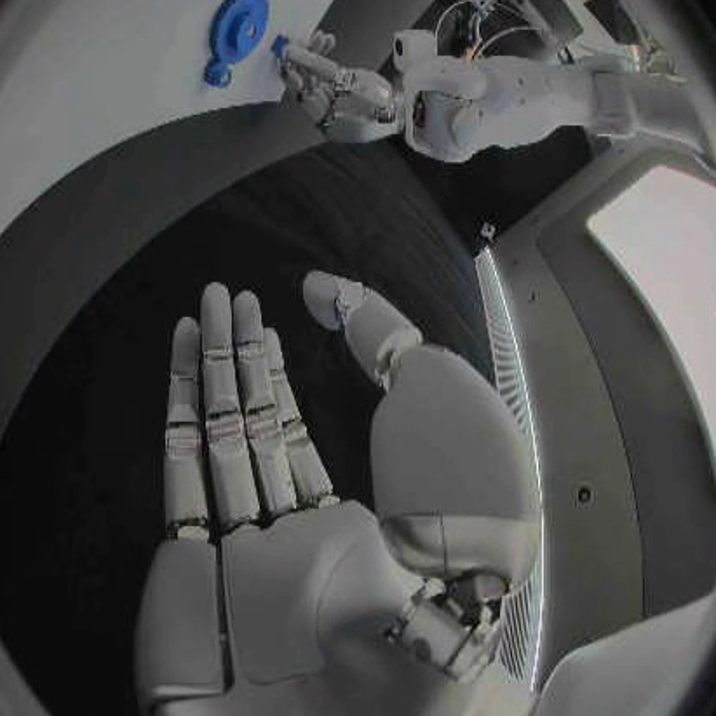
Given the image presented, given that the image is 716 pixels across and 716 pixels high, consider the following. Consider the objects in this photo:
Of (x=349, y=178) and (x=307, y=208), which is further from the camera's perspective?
(x=349, y=178)

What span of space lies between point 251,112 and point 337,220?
3.063 ft

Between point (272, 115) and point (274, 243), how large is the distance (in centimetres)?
55.3

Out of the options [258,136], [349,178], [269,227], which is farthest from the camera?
[349,178]

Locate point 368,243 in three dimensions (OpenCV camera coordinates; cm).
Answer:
(6.2, -51.3, 125.8)

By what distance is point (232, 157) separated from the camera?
27.3 centimetres

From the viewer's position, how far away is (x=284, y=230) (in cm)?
86.1

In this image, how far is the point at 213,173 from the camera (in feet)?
0.844

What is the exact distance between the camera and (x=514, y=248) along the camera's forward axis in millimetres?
2524

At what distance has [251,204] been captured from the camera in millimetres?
780

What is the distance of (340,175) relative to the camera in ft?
4.254

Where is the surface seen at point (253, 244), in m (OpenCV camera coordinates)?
(-0.362, -0.323, 0.742)

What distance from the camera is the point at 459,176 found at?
8.102 ft

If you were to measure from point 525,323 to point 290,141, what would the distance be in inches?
100.60

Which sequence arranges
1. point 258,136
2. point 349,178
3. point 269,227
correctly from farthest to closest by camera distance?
point 349,178 → point 269,227 → point 258,136

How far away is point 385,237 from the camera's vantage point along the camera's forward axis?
55.97 inches

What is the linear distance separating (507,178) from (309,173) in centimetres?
268.4

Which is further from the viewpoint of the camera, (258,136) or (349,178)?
(349,178)

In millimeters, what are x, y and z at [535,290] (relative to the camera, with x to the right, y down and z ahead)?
(1892, -585, 2075)

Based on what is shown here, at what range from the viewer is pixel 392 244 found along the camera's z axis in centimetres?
145.1

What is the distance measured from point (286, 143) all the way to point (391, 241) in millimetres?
1130

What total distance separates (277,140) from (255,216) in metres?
0.490
